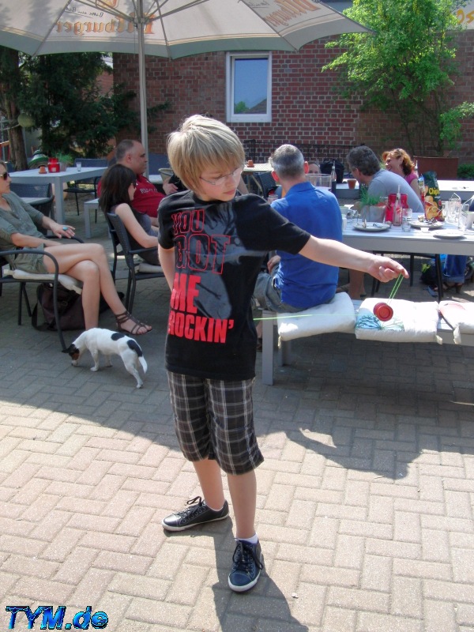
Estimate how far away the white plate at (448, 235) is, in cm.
440.6
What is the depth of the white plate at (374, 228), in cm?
461.3
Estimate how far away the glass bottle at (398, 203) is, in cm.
481.2
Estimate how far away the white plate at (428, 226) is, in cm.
472.3
